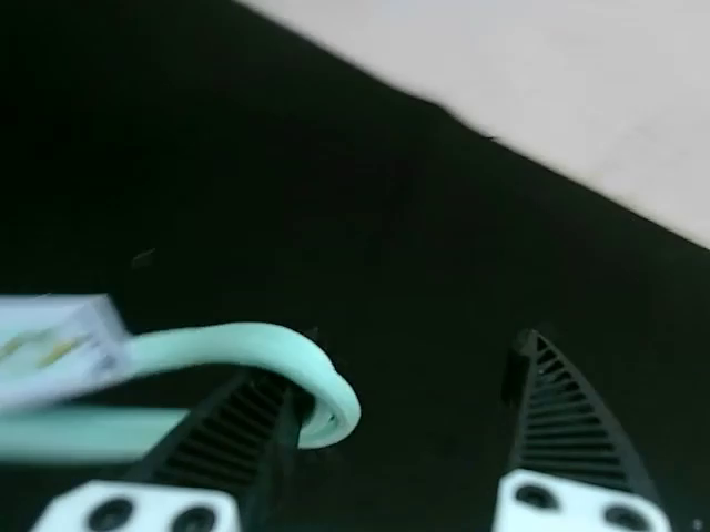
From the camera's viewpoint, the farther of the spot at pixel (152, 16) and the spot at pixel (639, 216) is the spot at pixel (639, 216).
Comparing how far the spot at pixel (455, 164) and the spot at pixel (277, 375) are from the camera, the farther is the spot at pixel (455, 164).
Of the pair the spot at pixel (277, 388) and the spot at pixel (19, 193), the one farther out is the spot at pixel (19, 193).
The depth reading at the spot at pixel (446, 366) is 311 millimetres.
